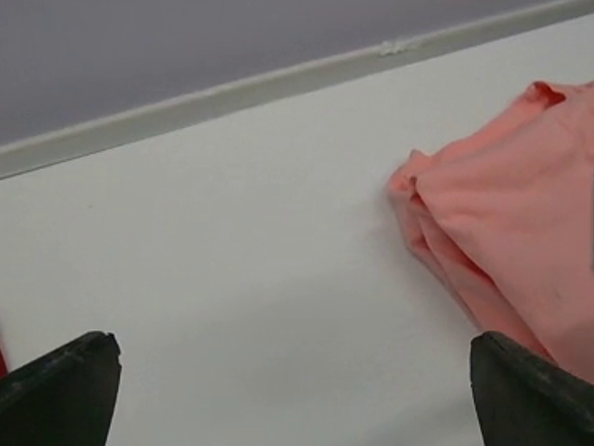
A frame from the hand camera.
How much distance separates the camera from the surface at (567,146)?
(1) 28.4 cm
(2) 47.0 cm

2

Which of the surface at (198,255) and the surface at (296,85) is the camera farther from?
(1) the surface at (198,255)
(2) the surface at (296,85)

2

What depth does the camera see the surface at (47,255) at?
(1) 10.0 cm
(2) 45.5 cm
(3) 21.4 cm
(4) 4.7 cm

2

